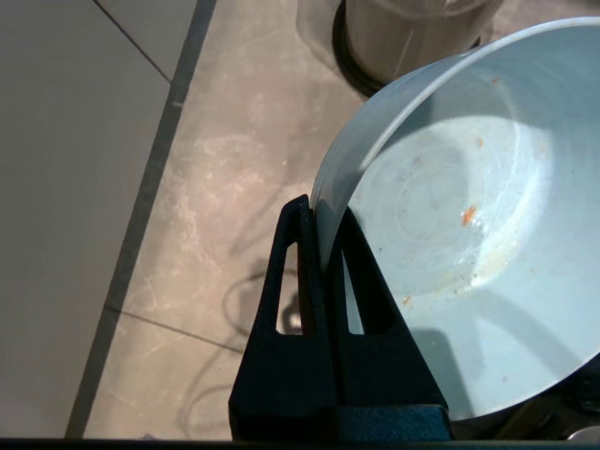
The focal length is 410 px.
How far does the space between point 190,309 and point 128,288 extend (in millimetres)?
110

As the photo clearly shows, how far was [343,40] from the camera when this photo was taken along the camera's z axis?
656 millimetres

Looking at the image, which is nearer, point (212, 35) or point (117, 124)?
point (117, 124)

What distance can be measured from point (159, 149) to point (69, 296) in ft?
0.99

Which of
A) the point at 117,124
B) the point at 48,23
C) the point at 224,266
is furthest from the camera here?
the point at 224,266

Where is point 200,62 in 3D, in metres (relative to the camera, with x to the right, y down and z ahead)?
(-0.169, -0.274, 0.681)

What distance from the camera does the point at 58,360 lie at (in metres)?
0.48

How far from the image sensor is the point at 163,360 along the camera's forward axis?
25.75 inches

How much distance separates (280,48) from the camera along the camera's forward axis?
67.6 centimetres

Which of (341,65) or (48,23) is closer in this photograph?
(48,23)

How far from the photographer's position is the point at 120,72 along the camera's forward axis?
44.7 cm

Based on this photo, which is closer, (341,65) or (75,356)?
(75,356)

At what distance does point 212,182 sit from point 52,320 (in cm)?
31.5

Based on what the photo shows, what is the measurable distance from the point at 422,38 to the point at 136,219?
501mm

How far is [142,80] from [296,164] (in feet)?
0.86

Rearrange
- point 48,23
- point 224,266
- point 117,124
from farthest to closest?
point 224,266
point 117,124
point 48,23

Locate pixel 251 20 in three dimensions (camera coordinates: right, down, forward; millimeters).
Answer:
(-82, -341, 681)

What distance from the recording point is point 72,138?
0.40 meters

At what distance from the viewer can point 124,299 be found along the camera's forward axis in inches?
25.93

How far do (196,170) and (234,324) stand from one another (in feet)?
0.85

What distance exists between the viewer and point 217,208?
665 mm

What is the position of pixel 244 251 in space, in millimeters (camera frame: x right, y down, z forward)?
(-92, 43, 660)

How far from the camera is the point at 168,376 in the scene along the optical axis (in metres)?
0.65
